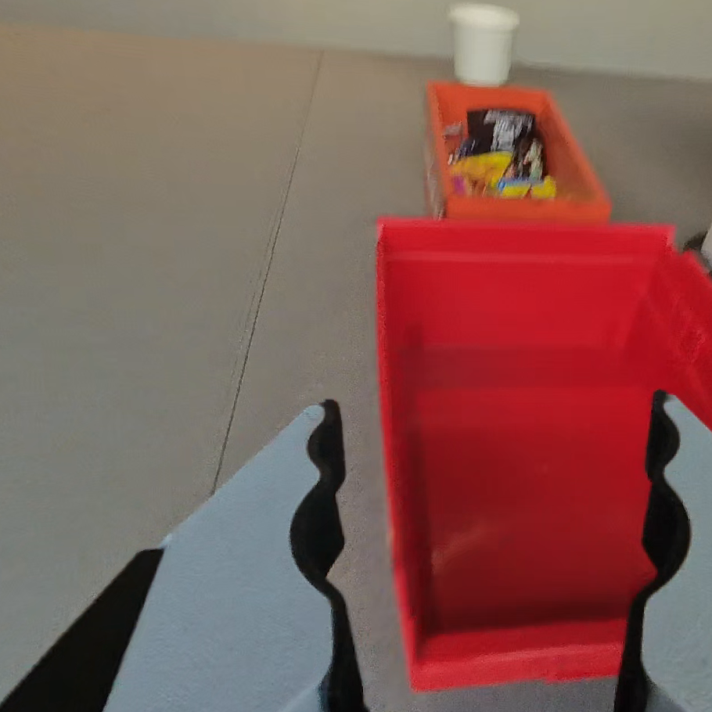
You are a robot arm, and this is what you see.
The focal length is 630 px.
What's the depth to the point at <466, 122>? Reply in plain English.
Around 68.6 centimetres.

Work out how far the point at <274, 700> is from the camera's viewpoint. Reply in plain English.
Its depth is about 6.8 centimetres.

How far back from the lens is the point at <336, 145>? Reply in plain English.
Roughly 80.7 centimetres from the viewpoint.

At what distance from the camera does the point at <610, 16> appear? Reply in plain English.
Looks like 224.7 centimetres.

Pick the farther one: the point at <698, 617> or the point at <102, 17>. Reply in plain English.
The point at <102, 17>, it's more distant.

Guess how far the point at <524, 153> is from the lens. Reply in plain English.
The camera is 63.6 centimetres from the point at <524, 153>.

